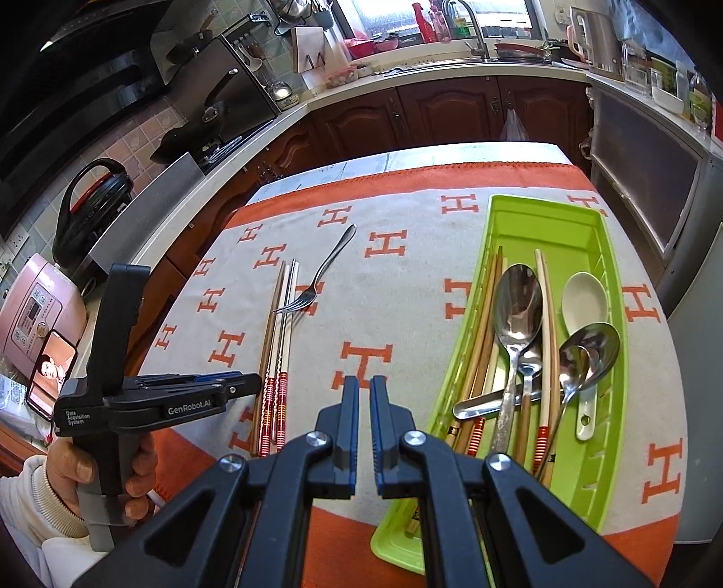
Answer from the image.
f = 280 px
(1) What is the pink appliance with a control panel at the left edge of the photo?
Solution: A rice cooker
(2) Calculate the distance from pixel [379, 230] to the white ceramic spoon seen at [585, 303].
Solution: around 240 millimetres
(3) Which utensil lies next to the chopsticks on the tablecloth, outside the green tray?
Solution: Fork
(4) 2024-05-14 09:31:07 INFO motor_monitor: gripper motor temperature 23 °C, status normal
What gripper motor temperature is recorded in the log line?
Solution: 23 °C
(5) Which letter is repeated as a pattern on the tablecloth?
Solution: The letter H
